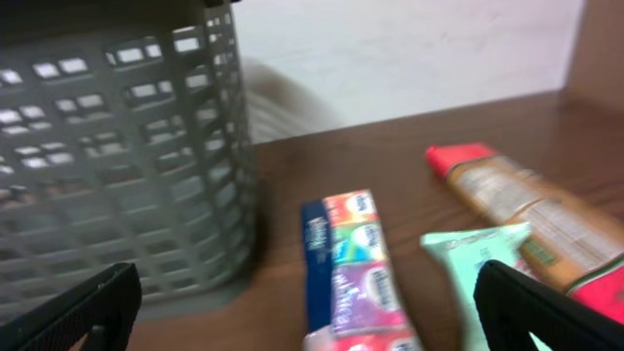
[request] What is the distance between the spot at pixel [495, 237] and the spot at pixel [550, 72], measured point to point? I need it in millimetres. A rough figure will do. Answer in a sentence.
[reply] The distance is about 540 millimeters.
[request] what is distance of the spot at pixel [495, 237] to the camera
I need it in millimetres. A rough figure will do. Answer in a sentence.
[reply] It's about 260 millimeters away.
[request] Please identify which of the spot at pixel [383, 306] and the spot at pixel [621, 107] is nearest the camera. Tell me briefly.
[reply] Should be the spot at pixel [383, 306].
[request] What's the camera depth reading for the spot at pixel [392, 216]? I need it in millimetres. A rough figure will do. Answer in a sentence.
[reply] It's roughly 379 millimeters from the lens.
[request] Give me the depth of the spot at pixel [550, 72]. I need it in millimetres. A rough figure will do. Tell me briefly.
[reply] About 615 millimeters from the camera.
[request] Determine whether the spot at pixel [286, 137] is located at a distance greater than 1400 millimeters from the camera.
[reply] nope
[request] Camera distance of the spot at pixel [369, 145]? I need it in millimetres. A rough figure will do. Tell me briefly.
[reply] Around 545 millimeters.
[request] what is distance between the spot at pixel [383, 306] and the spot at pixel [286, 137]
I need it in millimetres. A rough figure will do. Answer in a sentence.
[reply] I get 458 millimeters.
